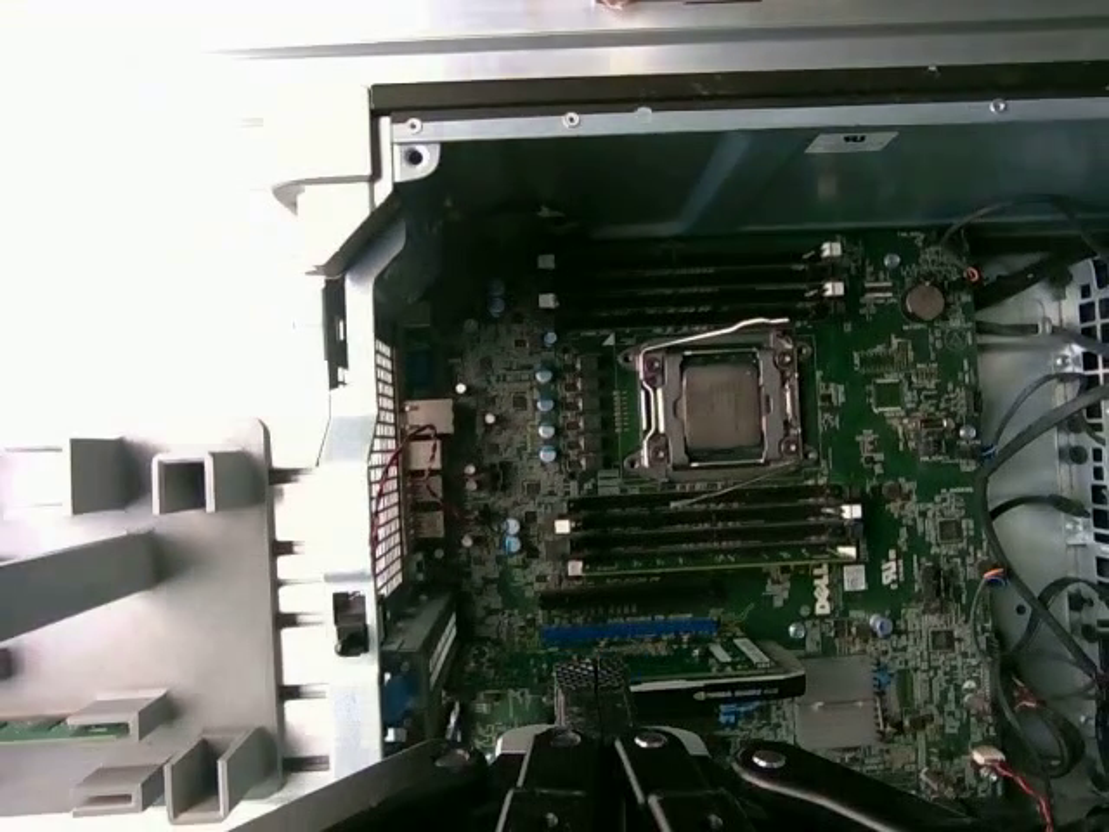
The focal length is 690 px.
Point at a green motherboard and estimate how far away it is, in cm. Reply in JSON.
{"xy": [740, 572], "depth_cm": 36.2}
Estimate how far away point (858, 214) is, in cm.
34.5
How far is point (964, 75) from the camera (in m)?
0.217
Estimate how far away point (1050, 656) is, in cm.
35.9
